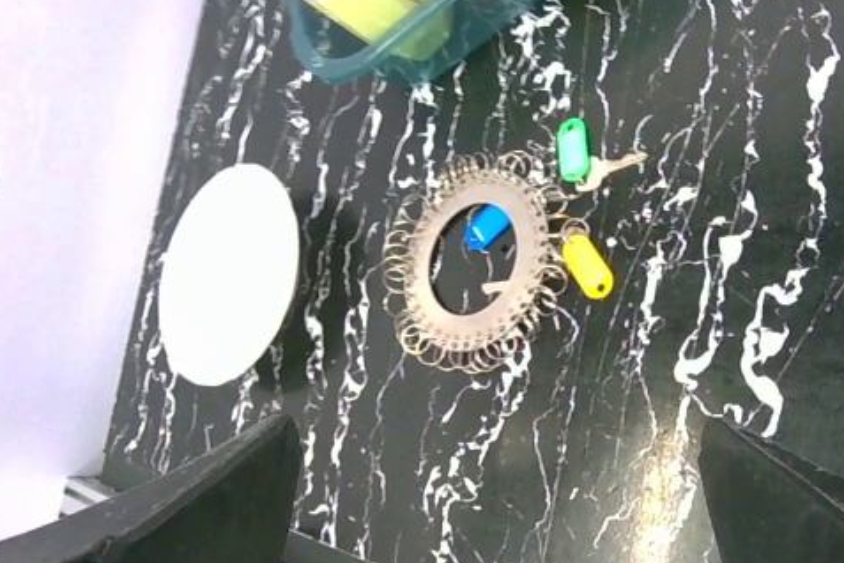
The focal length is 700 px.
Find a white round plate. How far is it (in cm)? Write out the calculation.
Pixel: (229, 268)
Edge pixels: (229, 169), (229, 379)
Apparent size = 379 - 169 = 210 px
True size ≈ 20.3 cm
Depth = focal length × true size / apparent size = 700 × 20.3 / 210 = 67.7 cm
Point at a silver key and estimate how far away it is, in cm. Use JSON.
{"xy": [598, 169], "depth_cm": 47.4}
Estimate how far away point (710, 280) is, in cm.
41.8
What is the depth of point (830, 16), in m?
0.403
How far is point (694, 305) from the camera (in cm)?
42.0
